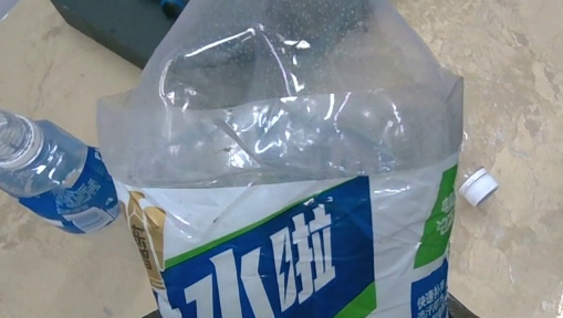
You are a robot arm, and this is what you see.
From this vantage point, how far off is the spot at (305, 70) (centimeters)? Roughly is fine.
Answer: 8 cm
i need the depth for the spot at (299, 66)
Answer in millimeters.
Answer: 81 mm
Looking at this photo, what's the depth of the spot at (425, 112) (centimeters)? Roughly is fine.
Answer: 8 cm
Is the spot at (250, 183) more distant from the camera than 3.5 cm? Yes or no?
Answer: yes
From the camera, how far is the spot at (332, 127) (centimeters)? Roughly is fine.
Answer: 8 cm
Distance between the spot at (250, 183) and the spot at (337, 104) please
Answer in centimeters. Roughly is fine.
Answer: 2 cm
